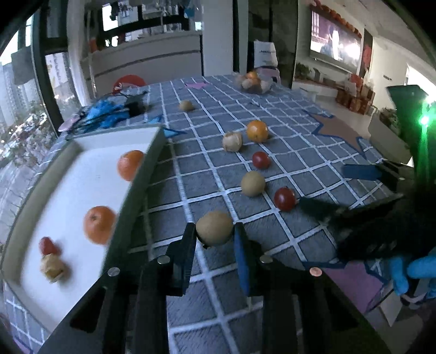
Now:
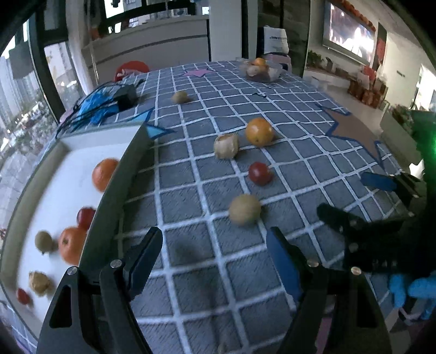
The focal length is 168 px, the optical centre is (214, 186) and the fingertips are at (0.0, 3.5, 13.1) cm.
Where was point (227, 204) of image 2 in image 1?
[238, 183]
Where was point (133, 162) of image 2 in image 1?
[155, 154]
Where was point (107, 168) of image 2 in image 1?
[133, 158]
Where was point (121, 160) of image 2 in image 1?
[147, 151]
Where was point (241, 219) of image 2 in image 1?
[250, 190]
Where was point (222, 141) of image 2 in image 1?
[229, 136]
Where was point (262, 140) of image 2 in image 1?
[260, 137]
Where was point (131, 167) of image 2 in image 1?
[154, 158]
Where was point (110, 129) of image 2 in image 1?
[128, 129]
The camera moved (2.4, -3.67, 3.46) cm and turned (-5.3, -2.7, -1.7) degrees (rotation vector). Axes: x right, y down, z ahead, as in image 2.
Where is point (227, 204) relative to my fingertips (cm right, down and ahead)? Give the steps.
Same point in image 1: (238, 183)
Lens distortion: small
Without the rotation = (238, 183) rotated by (5.3, 2.7, 1.7) degrees = (247, 168)
Disparity in y = 168 - 204 = -36 px
Pixels from centre = 168 - 186 = -18 px
Depth = (focal length * move down - pixels from centre * move ahead) / disparity = (168 * (-3.67) - (-18) * 3.46) / (-36) = (-616.56 - (-62.28)) / (-36) = -554.28 / (-36) = 15.4 cm
Right of the camera = (x - centre x) * depth / focal length = (227 - 214) * 15.4 / 168 = 1.2 cm
Down from the camera = (y - centre y) * depth / focal length = (204 - 186) * 15.4 / 168 = 1.6 cm
Offset = (right, down, depth) - fingertips = (1.2, 1.6, 15.4) - (0.0, 3.5, 13.1) = (1.2, -1.9, 2.3) cm
If I closed now, would that point be between the fingertips? no
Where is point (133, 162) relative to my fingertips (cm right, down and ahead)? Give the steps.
Same point in image 1: (155, 154)
Lens distortion: too large to triangulate
Depth ~ 17.0 cm
Right of the camera ~ -8.9 cm
Down from the camera ~ -2.6 cm
Offset = (right, down, depth) - fingertips = (-8.9, -2.6, 17.0) - (0.0, 3.5, 13.1) = (-8.9, -6.1, 3.9) cm
If I closed now, would that point be between the fingertips? no
